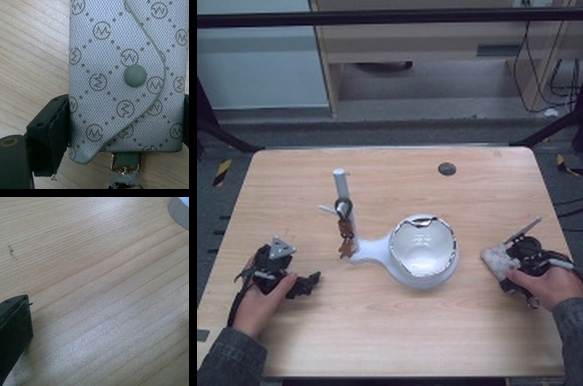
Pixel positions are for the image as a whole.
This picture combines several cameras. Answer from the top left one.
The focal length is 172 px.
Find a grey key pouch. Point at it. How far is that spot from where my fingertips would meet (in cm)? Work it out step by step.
Where the fingertips would meet: at (125, 104), depth: about 11.2 cm
Grey key pouch: at (127, 75), depth: about 7.0 cm
Forward = object depth - fingertip depth = 7.0 - 11.2 = -4.2 cm
Right of the fingertips: about -0.2 cm
Down from the fingertips: about -1.4 cm
Straight-line distance = sqrt(forward^2 + right^2 + down^2) = sqrt((-4.2)^2 + (-0.2)^2 + (-1.4)^2) = 4.4 cm
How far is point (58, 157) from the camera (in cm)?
7.2
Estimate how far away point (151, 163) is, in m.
0.110
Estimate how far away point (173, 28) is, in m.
0.075
